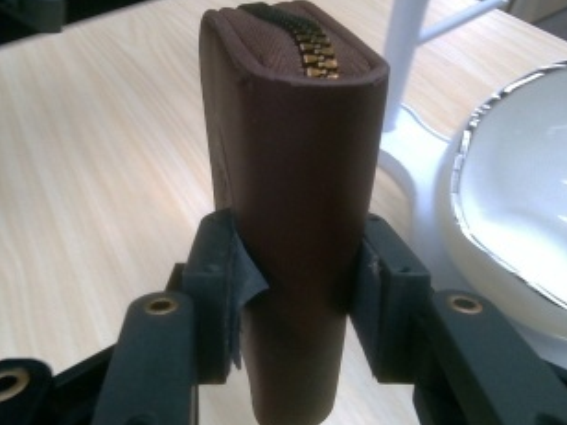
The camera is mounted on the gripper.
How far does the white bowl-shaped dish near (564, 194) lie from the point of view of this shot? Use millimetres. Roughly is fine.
239 mm
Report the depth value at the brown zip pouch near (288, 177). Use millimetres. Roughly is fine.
73 mm
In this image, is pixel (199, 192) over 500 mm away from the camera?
nope
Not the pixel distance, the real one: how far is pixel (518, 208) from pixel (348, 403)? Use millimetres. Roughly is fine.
142 mm
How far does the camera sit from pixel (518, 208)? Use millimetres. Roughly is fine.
233 mm
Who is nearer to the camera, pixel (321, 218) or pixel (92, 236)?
pixel (321, 218)
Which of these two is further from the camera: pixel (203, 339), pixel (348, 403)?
pixel (348, 403)
